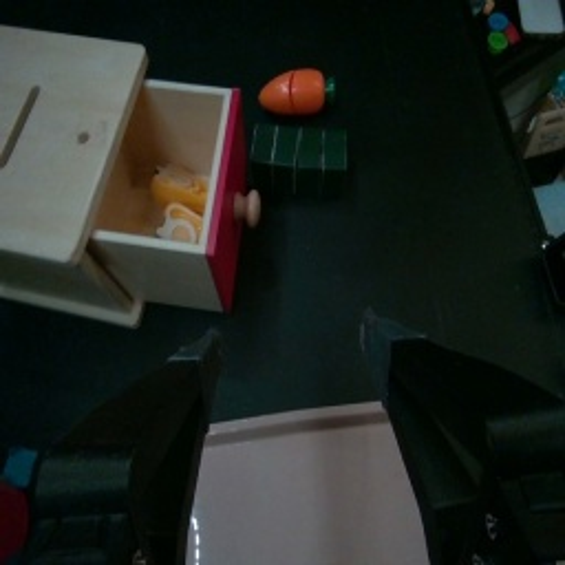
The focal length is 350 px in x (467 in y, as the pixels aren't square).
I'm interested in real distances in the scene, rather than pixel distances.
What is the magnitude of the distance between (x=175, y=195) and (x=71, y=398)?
0.15 meters

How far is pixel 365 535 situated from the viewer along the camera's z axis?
25.3 centimetres

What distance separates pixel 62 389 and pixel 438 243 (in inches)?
13.66

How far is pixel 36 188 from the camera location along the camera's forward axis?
23.0cm

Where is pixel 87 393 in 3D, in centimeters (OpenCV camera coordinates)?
(-16.6, 6.9, 28.9)

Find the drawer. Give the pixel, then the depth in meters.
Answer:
[195, 195], 0.296 meters

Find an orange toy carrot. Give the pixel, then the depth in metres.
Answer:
[296, 93], 0.349 metres

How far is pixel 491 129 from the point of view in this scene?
1.175ft

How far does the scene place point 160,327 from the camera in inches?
12.00

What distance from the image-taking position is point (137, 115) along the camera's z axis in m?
0.29

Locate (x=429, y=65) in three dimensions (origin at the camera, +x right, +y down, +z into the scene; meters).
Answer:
(0.164, -0.186, 0.387)

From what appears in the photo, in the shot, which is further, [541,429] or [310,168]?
[310,168]

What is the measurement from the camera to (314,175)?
1.038 feet

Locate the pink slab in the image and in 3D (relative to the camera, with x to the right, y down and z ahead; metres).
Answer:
(301,491), at (0.013, 0.118, 0.263)

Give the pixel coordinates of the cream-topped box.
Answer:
[62, 160]

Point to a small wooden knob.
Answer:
(250, 206)

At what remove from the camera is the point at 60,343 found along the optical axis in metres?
0.30

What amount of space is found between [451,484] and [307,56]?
0.38m

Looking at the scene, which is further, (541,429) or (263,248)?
(263,248)

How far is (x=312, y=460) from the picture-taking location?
26.9cm

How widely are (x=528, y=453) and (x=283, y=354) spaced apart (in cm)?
23.1

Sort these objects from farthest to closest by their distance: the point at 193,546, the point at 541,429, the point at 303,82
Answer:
the point at 303,82
the point at 193,546
the point at 541,429
